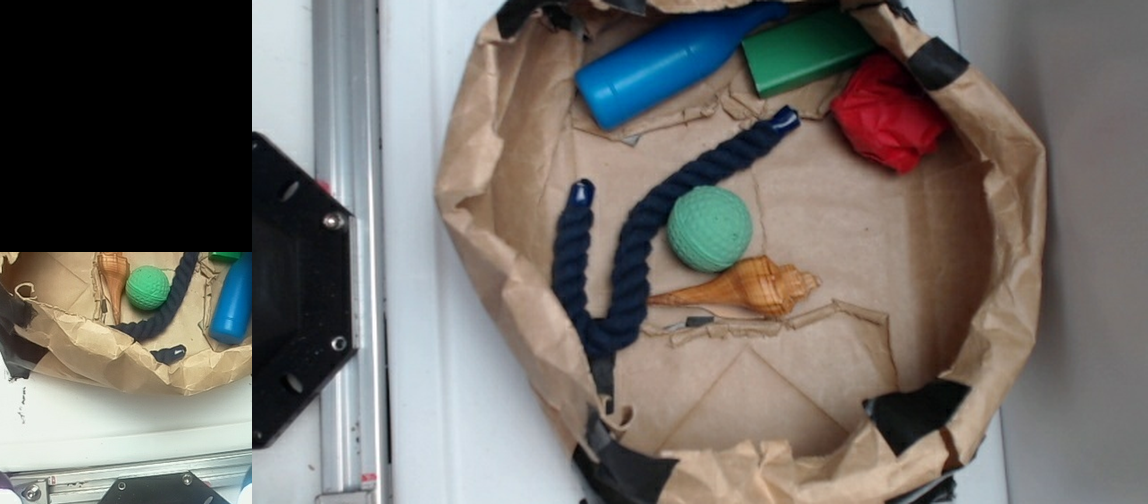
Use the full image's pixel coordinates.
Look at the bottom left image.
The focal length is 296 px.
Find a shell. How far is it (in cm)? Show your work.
Pixel: (110, 270)
Edges: (103, 284), (128, 275)
Size in the image = √((128 - 103)² + (284 - 275)²) = 27 px
Real size ≈ 2.4 cm
Distance = focal length × real size / size in the image = 296 × 2.4 / 27 = 26.3 cm
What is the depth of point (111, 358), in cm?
17.8
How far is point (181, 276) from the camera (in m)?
0.286
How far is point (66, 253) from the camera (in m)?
0.301
